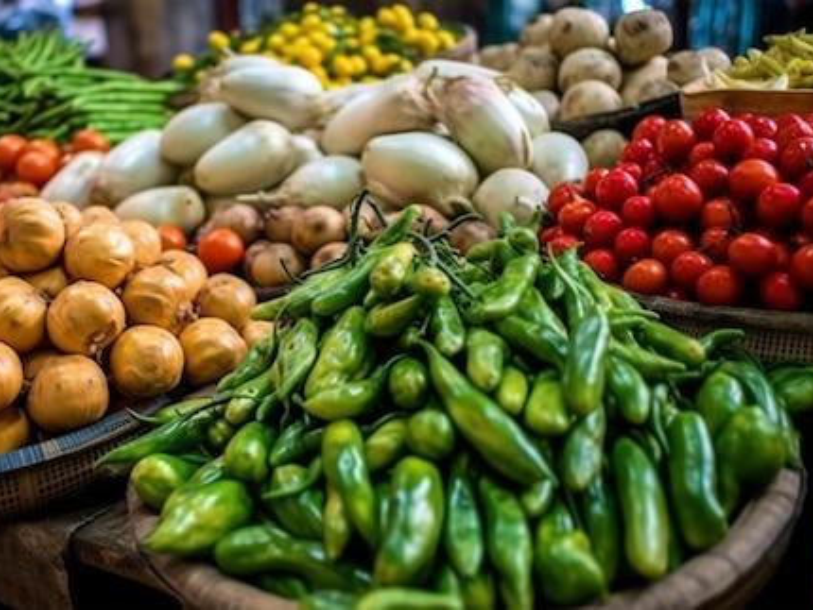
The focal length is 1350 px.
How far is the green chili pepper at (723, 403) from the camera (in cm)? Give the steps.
Edge pixels: (737, 379), (702, 416)
Actual span ≈ 3.0 cm
Span in pixels = √((737 - 702)² + (416 - 379)²) = 51 px
Distance from the camera = focal length × actual span / span in pixels = 1350 × 3.0 / 51 = 79.4 cm
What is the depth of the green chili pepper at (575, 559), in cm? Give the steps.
Edge pixels: (556, 499), (600, 597)
Actual span ≈ 5.7 cm
Span in pixels = √((600 - 556)² + (597 - 499)²) = 107 px
Distance from the camera = focal length × actual span / span in pixels = 1350 × 5.7 / 107 = 71.9 cm
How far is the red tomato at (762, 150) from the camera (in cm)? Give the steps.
Edge pixels: (744, 150), (779, 154)
Actual span ≈ 2.6 cm
Span in pixels = √((779 - 744)² + (154 - 150)²) = 35 px
Distance from the camera = focal length × actual span / span in pixels = 1350 × 2.6 / 35 = 100.3 cm
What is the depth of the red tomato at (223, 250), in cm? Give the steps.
Edge pixels: (196, 250), (245, 250)
Actual span ≈ 4.5 cm
Span in pixels = 245 - 196 = 49 px
Distance from the camera = focal length × actual span / span in pixels = 1350 × 4.5 / 49 = 124.0 cm
